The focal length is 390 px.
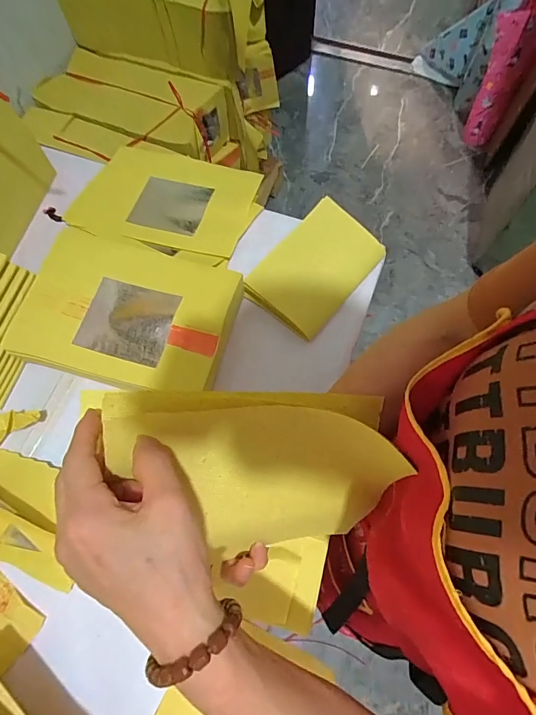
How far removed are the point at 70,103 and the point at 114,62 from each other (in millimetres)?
190

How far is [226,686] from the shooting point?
0.598 ft

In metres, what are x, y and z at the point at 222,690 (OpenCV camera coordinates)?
(-0.021, 0.154, 0.183)

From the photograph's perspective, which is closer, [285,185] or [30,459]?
[30,459]

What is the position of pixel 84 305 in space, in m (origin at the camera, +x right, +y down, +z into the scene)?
(-0.212, -0.060, 0.455)

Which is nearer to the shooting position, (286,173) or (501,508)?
(501,508)

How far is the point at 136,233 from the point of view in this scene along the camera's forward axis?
0.54 meters

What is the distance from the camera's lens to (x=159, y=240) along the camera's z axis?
20.97 inches

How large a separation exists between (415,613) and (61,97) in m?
1.36

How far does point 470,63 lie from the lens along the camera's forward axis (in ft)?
5.79

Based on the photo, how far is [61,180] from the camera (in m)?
0.58

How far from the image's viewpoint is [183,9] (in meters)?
0.93

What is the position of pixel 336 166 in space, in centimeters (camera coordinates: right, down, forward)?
(30.4, -85.3, 175.8)

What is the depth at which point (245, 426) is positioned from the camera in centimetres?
27.2

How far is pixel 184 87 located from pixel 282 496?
122.5 centimetres

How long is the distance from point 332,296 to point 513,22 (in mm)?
1673

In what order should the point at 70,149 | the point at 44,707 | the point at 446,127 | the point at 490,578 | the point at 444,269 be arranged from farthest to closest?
the point at 446,127 → the point at 444,269 → the point at 70,149 → the point at 44,707 → the point at 490,578

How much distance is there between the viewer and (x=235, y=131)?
119.9 centimetres

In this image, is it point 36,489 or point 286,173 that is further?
point 286,173

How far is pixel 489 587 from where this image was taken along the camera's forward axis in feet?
0.55

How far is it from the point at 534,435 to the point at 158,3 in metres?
1.22

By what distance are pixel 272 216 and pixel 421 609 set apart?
0.48 meters

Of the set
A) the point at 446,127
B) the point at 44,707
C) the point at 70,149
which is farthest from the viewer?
the point at 446,127
